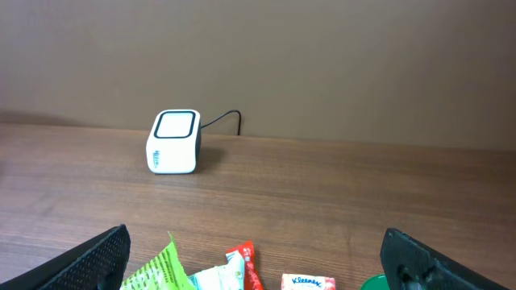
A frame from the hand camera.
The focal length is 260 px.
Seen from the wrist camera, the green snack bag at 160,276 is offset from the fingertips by 9.2 cm left.
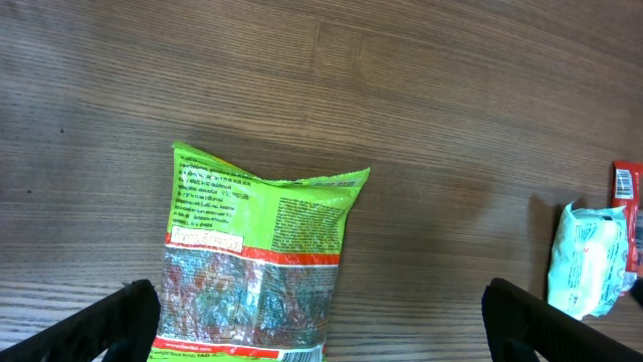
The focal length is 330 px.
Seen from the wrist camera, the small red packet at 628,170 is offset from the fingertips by 34.7 cm right.
